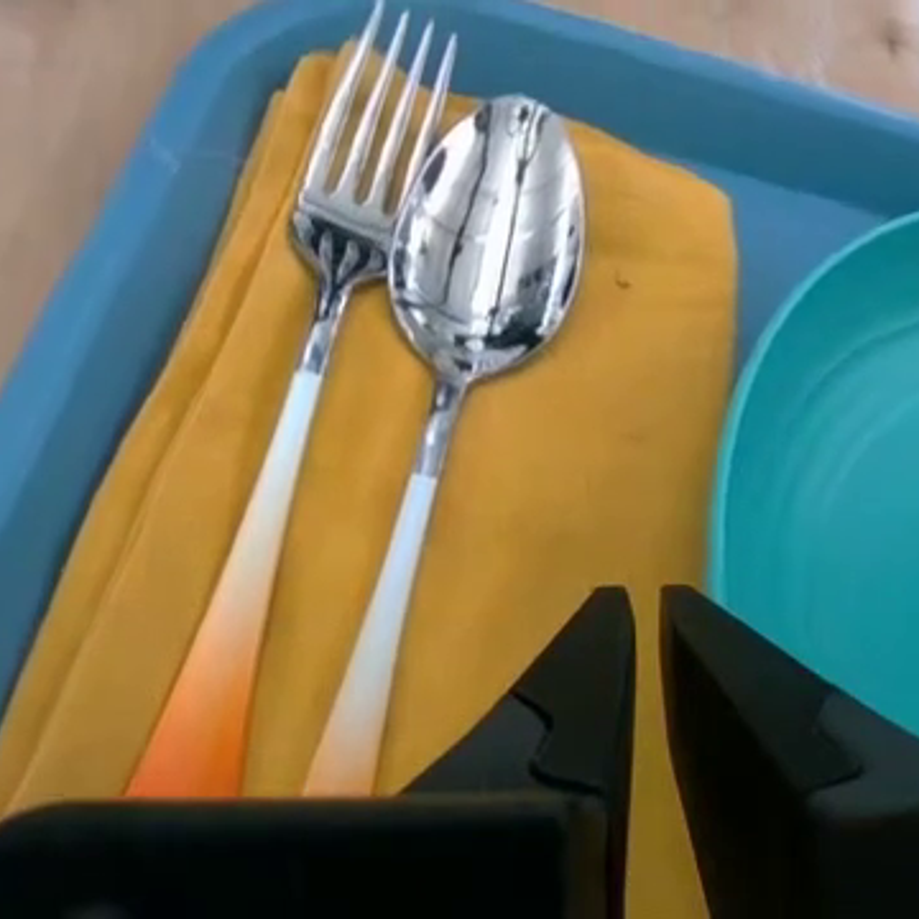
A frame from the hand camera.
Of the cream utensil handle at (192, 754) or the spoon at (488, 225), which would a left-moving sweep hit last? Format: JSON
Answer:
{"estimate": "the cream utensil handle"}
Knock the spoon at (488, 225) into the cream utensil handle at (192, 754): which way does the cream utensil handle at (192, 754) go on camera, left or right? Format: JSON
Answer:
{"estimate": "left"}
